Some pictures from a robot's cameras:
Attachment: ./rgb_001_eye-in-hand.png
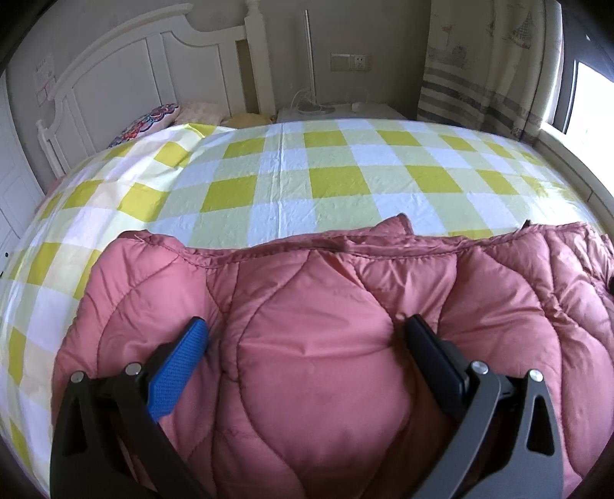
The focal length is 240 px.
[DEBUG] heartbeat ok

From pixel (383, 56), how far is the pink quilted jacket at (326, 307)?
~125.8 cm.

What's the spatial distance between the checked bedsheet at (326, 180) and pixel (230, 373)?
~21.4 cm.

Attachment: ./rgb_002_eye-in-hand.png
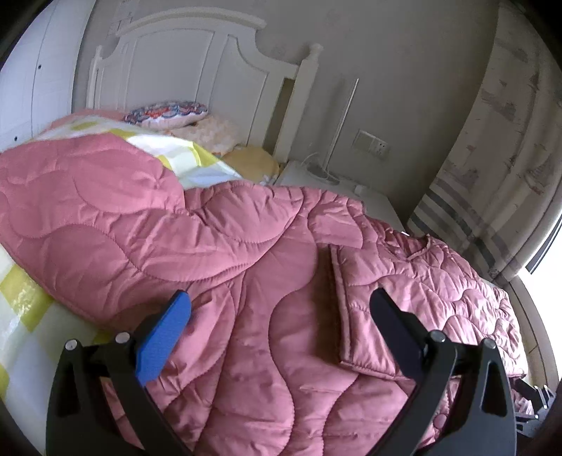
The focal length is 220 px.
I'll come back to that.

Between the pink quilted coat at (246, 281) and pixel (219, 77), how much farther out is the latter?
~69.3 cm.

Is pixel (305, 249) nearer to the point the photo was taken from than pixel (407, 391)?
No.

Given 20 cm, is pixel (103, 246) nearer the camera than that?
Yes.

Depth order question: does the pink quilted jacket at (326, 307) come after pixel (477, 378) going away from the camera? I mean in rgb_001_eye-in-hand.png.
Yes.

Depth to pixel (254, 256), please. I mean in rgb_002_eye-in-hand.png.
~18.2 cm.

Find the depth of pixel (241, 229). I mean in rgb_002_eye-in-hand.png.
~19.5 cm.

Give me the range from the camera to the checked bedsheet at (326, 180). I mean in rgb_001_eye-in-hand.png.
~25.2 cm.

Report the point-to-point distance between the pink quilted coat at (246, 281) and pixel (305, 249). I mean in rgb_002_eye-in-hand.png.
~6.9 cm.

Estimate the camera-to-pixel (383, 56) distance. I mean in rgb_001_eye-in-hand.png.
~80.7 cm.

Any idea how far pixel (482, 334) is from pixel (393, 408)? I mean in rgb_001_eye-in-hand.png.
~6.2 cm.

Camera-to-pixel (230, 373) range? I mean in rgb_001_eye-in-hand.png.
~9.6 cm.

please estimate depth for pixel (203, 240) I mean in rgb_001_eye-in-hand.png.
~20.7 cm.

